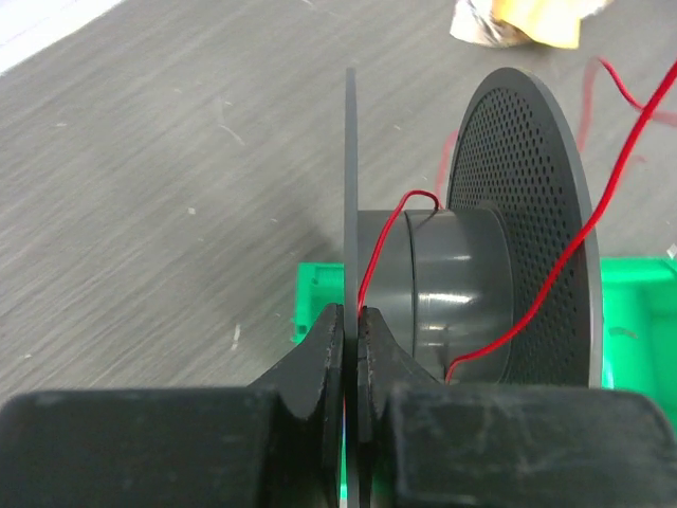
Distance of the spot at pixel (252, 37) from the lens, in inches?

It's about 18.2 inches away.

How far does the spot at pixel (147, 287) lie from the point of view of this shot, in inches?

Depth: 16.5 inches.

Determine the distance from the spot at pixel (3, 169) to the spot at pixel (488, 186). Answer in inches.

Straight line: 17.2 inches.

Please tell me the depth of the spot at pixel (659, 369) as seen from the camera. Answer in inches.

Depth: 17.1 inches.

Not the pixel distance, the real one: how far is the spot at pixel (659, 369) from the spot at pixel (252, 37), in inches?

My estimate is 20.6 inches.

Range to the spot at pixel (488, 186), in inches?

The camera is 7.5 inches from the spot at pixel (488, 186).

